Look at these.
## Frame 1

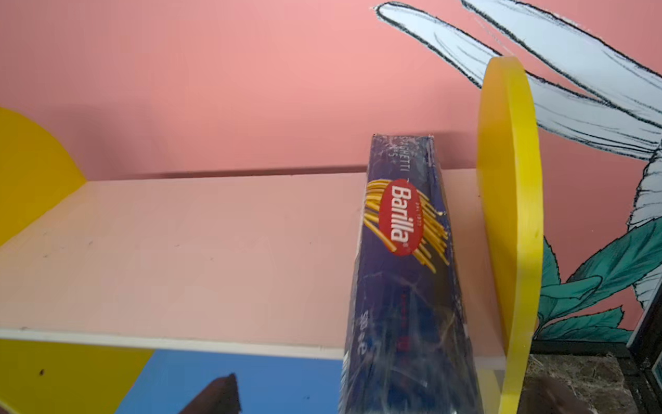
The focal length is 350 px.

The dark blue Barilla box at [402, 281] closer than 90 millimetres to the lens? No.
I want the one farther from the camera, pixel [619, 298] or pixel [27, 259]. pixel [619, 298]
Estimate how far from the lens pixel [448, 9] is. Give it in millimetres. I'd estimate 375 millimetres.
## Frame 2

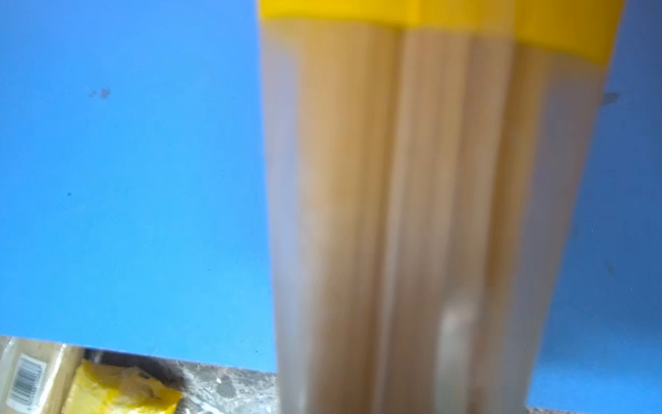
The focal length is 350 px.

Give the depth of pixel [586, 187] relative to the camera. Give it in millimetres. Roughly 99 millimetres from the viewpoint.
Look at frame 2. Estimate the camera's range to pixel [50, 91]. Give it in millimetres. 157 millimetres.
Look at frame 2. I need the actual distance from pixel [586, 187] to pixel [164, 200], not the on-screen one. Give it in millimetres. 148 millimetres
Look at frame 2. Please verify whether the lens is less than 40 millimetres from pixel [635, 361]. No.
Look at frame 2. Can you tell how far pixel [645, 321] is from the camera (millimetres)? Roughly 95 millimetres.
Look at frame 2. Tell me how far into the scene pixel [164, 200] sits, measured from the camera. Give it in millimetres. I'd estimate 142 millimetres.
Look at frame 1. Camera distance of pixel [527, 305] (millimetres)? 169 millimetres or so.
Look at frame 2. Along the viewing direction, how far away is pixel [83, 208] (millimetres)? 153 millimetres or so.
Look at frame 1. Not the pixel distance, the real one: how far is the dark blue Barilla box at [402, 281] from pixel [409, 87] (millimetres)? About 302 millimetres apart.
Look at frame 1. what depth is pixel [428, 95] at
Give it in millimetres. I'd estimate 435 millimetres.
